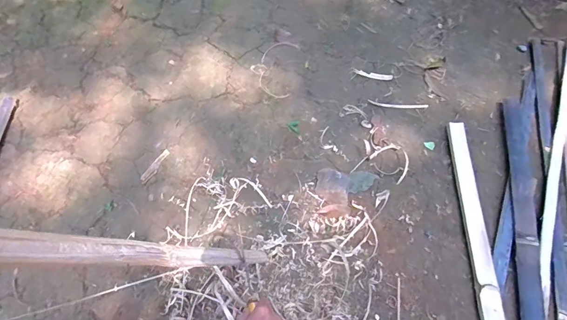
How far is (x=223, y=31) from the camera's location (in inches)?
44.02

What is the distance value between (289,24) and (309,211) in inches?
24.73

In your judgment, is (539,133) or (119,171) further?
(539,133)

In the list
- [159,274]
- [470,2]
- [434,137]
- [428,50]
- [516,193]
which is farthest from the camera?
[470,2]

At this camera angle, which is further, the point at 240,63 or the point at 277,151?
the point at 240,63

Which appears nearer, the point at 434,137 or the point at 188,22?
the point at 434,137

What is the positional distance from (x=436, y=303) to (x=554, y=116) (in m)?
0.66

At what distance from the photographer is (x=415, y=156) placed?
0.94m

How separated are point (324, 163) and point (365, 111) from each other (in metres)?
0.21

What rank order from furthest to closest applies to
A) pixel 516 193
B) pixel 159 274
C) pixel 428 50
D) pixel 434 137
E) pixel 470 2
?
pixel 470 2 > pixel 428 50 > pixel 434 137 > pixel 516 193 > pixel 159 274

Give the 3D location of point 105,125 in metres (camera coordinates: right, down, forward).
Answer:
(-0.448, -0.087, 0.934)

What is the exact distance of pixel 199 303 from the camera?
0.71 meters

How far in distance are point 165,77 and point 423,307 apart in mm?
847

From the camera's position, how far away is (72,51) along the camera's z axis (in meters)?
1.05

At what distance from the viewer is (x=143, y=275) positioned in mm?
744

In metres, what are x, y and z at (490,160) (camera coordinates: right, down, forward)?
(0.526, 0.002, 0.941)

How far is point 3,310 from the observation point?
2.267 feet

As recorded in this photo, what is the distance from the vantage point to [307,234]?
793 mm

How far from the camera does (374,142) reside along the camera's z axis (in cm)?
93.7

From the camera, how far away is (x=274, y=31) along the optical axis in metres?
1.13

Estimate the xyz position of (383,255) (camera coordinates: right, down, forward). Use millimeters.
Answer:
(216, 207, 800)

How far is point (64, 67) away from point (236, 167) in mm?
582

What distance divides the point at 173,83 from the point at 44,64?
0.37 meters
